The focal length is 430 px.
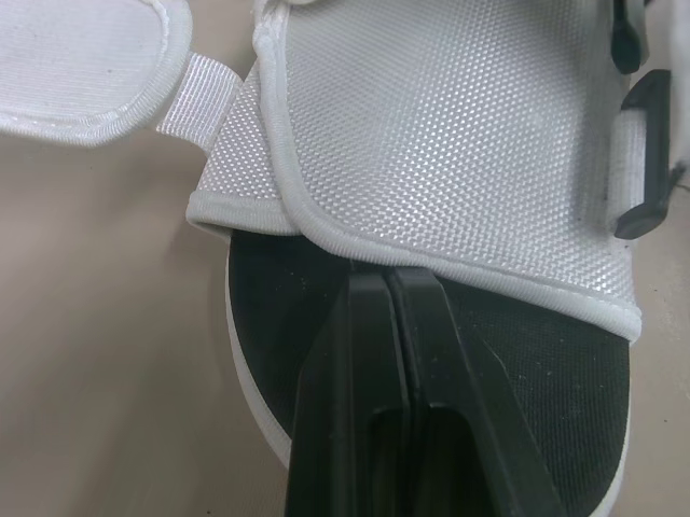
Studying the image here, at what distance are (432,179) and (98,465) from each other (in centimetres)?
11.0

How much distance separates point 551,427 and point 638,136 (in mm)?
64

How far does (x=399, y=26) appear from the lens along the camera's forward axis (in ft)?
0.368

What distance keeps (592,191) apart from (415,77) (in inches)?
1.98

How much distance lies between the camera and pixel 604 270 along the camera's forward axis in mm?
92

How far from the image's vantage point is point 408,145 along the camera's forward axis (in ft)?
0.324

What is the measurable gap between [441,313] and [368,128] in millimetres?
53

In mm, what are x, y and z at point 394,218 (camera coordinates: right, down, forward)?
(10, -9, 92)

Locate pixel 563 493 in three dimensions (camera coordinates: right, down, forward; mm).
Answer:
(42, 46, 82)

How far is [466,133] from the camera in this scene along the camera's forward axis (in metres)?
0.099

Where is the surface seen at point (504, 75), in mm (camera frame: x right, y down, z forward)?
(38, -44, 102)

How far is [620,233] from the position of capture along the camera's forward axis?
0.089 meters

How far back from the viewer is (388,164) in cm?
9.7

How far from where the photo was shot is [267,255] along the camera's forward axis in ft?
0.341

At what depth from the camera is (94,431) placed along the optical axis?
110mm

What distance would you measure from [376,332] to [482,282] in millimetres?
36

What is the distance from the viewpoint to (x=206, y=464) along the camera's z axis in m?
0.104

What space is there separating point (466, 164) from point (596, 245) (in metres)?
0.034
